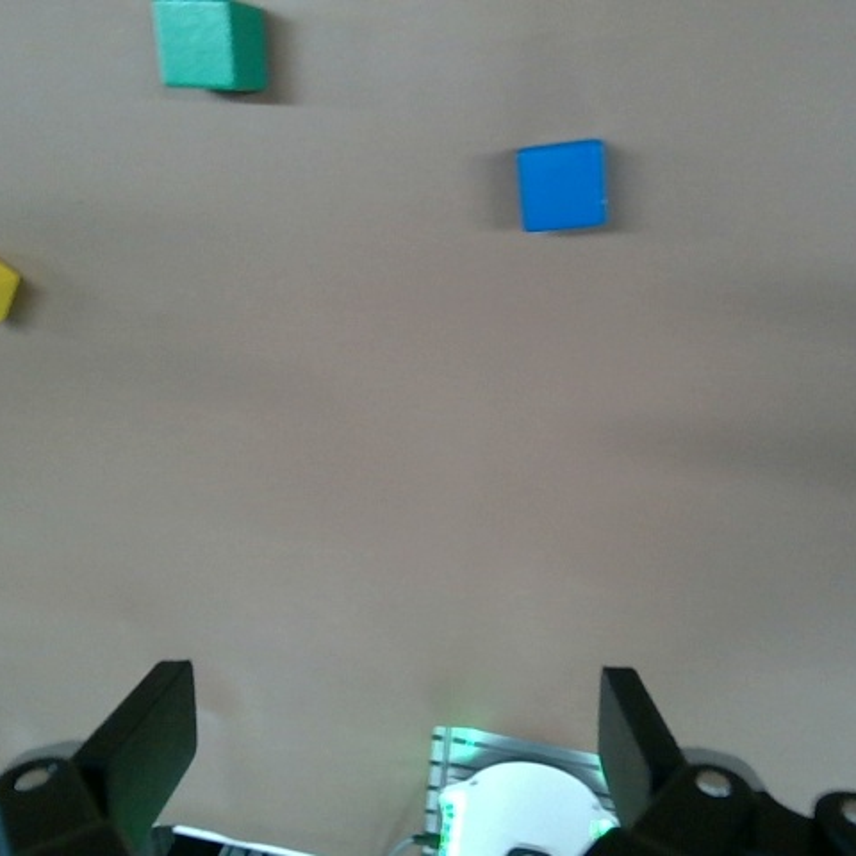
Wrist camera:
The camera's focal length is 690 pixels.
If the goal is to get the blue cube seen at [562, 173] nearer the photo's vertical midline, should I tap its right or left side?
right
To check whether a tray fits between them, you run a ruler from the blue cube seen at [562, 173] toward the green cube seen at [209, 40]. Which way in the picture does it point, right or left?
left
